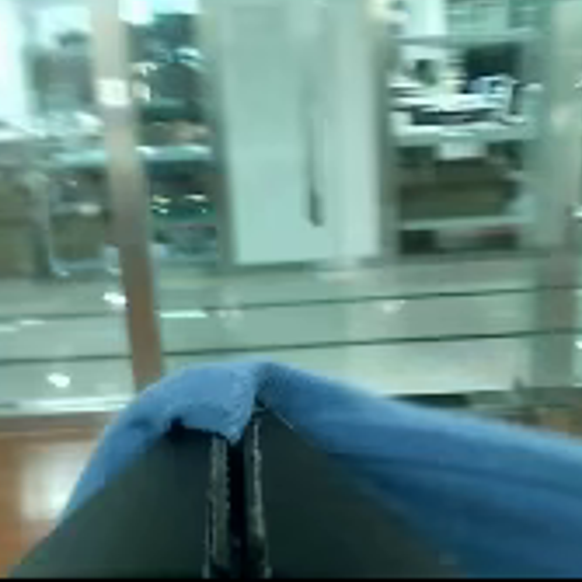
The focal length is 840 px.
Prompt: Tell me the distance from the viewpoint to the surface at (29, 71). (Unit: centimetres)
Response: 170.9 cm.

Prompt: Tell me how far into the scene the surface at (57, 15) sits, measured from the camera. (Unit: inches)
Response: 65.8 in.

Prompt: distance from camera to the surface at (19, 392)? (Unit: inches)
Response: 78.6 in.

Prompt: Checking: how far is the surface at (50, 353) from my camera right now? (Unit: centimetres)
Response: 195.0 cm.

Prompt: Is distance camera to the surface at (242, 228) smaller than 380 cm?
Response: Yes.

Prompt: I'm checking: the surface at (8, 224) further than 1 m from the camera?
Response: Yes.

